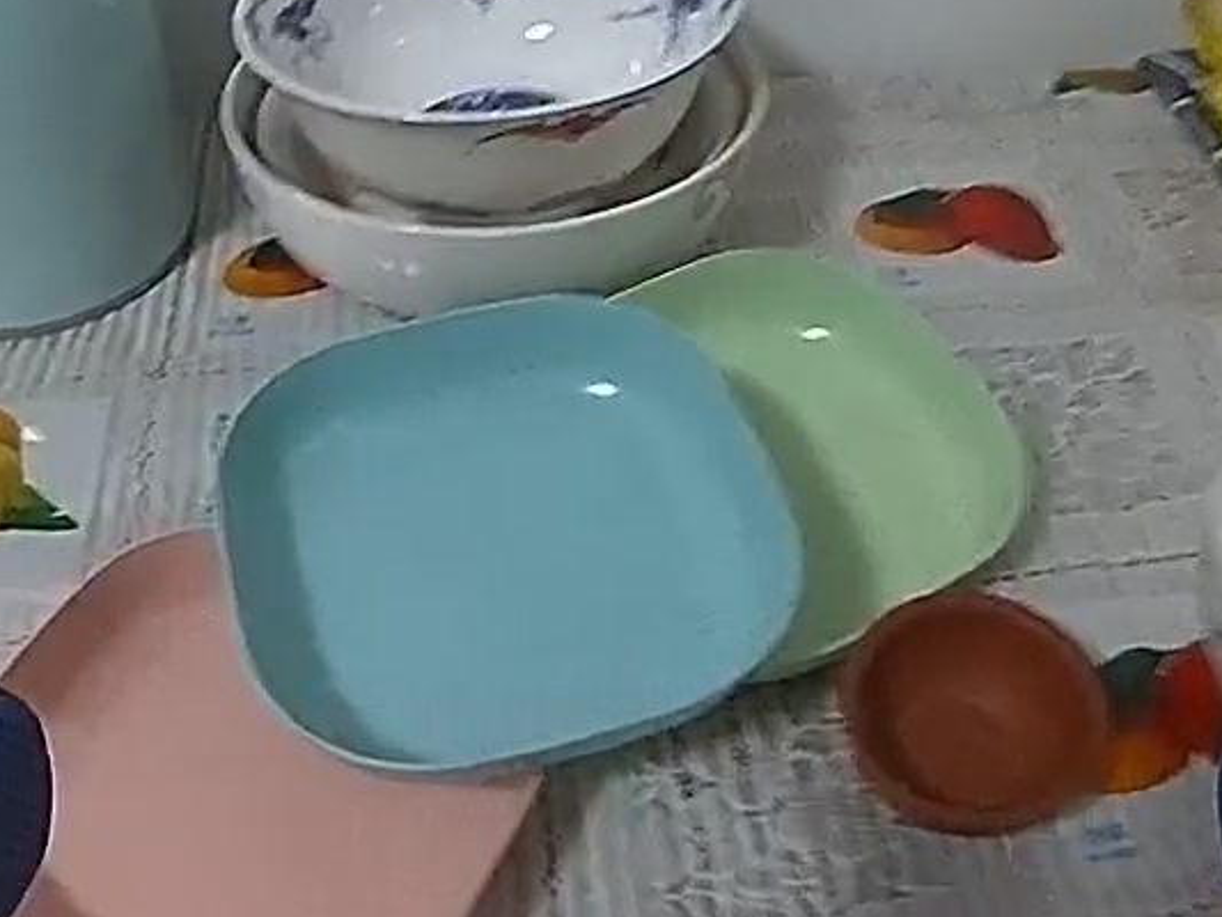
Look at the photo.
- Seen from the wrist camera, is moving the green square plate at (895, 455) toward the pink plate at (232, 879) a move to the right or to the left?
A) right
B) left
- B) left
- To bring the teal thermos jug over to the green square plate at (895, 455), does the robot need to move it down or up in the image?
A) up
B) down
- B) down
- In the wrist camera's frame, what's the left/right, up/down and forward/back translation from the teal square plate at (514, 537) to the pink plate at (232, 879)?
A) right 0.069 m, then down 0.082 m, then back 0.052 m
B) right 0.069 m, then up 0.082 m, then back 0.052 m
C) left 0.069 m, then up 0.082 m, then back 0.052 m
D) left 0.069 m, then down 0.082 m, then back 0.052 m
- D) left 0.069 m, then down 0.082 m, then back 0.052 m
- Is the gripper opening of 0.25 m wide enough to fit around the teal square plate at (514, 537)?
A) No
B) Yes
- B) Yes
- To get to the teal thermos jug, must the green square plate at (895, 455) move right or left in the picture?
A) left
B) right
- A) left
